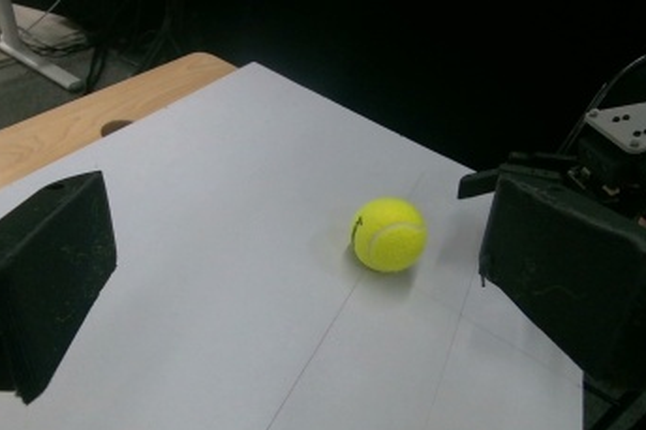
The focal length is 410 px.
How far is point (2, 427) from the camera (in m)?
0.232
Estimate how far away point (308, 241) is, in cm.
39.1
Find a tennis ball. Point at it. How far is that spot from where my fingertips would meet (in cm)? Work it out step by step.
Where the fingertips would meet: pixel (289, 207), depth: about 10.8 cm
Tennis ball: pixel (389, 228), depth: about 34.1 cm
Forward = object depth - fingertip depth = 34.1 - 10.8 = 23.3 cm
Right of the fingertips: about 9.4 cm
Down from the fingertips: about 0.7 cm
Total distance = sqrt(forward^2 + right^2 + down^2) = sqrt(23.3^2 + 9.4^2 + 0.7^2) = 25.1 cm
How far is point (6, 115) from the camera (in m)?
1.465
